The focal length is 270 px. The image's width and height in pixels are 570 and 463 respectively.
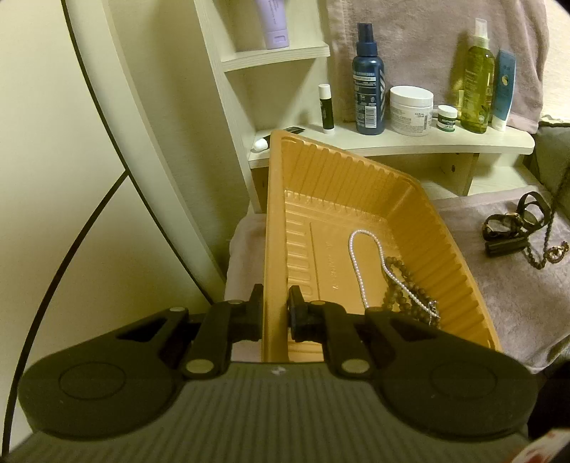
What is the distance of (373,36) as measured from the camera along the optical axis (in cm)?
25.0

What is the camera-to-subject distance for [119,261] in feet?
1.161

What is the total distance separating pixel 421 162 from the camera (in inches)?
16.20

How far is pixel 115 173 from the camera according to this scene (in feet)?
1.167

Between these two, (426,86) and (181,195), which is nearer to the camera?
(426,86)

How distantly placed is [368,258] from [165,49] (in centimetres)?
39.1

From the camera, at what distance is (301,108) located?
369 mm

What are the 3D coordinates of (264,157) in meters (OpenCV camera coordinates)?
(-0.019, -0.086, 0.326)

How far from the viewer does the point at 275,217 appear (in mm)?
170

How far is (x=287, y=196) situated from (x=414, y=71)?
10.36 inches

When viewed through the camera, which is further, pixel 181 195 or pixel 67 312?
pixel 181 195

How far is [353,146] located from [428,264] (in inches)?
6.75

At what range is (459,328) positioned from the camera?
0.195 metres

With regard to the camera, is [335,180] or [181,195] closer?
[335,180]

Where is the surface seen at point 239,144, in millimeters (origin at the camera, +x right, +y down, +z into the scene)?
(-49, -101, 314)

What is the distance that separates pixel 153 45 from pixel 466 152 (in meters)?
0.474

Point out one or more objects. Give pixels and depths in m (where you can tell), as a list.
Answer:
- thin chain (547, 238)
- green bottle (477, 86): 0.261 m
- blue spray bottle (369, 96): 0.293 m
- white jar (410, 110): 0.293 m
- dark bead bracelet (397, 290)
- orange tray (460, 271): 0.220 m

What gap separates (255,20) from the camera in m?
0.268
